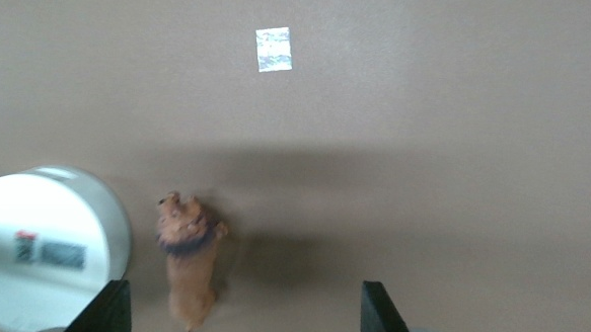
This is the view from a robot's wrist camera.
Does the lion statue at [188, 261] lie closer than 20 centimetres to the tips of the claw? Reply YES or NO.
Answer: YES
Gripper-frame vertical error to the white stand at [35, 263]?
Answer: down by 3.6 centimetres
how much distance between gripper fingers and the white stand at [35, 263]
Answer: 20.0 centimetres
